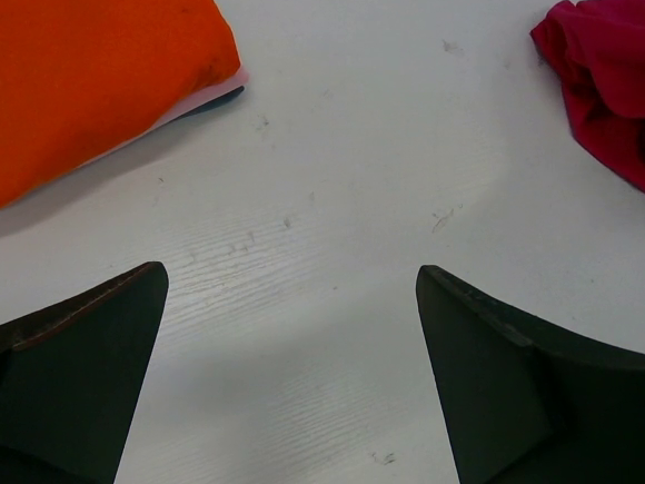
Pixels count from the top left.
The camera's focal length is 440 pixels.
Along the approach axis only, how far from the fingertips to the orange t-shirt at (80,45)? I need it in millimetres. Estimated 176 millimetres.
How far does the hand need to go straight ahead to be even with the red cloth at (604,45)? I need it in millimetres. The red cloth at (604,45) is 268 millimetres ahead.
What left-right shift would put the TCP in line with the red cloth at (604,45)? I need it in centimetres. Looks like 25.6 centimetres to the right.
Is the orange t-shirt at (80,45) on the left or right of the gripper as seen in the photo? Should be left.
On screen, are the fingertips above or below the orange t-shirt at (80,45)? In the camera image, the fingertips are below the orange t-shirt at (80,45).
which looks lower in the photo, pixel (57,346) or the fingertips Pixel (57,346) is lower in the photo.
